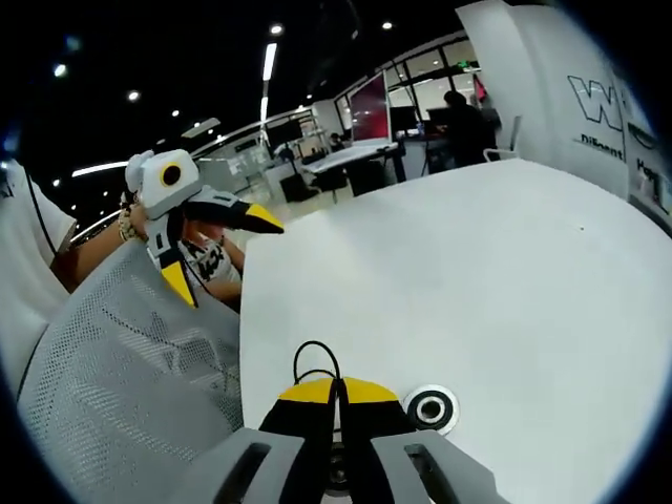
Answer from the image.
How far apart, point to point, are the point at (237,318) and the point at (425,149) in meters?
1.790
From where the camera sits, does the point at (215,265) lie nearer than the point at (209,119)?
Yes
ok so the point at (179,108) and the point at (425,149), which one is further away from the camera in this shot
point at (179,108)
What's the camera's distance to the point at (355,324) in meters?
0.218
